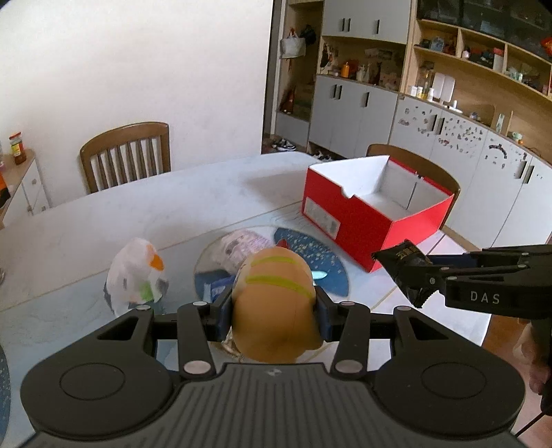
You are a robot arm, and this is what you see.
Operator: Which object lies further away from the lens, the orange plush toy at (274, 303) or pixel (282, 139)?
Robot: Pixel (282, 139) is further away.
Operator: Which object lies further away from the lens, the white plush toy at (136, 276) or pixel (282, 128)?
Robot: Pixel (282, 128) is further away.
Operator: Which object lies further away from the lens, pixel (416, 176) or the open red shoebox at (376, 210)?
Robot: Pixel (416, 176) is further away.
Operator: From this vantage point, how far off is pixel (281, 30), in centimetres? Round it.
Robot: 244 centimetres from the camera.
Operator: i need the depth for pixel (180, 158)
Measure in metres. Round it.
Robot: 1.30 metres or so.
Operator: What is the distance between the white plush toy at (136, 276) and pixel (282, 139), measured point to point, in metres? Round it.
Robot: About 3.13 metres.
